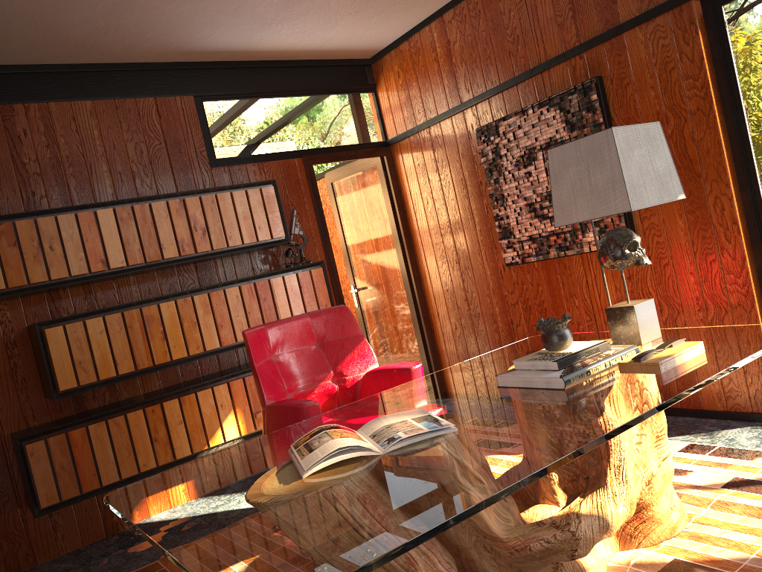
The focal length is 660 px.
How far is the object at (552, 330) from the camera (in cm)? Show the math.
Edge pixels: (562, 313), (562, 350)
Physical size ≈ 12.0 cm
Size in the image = 350 - 313 = 37 px
Depth = focal length × physical size / size in the image = 660 × 12.0 / 37 = 214.1 cm
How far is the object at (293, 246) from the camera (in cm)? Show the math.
Edge pixels: (292, 210), (299, 265)
Physical size ≈ 34.7 cm
Size in the image = √((299 - 292)² + (265 - 210)²) = 55 px
Depth = focal length × physical size / size in the image = 660 × 34.7 / 55 = 416.4 cm
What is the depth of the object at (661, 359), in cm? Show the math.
Edge pixels: (620, 372), (704, 344)
Physical size ≈ 26.2 cm
Size in the image = √((704 - 620)² + (372 - 344)²) = 89 px
Depth = focal length × physical size / size in the image = 660 × 26.2 / 89 = 194.3 cm
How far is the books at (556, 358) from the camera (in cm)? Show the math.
Edge pixels: (515, 369), (610, 344)
Physical size ≈ 31.7 cm
Size in the image = √((610 - 515)² + (369 - 344)²) = 98 px
Depth = focal length × physical size / size in the image = 660 × 31.7 / 98 = 213.5 cm
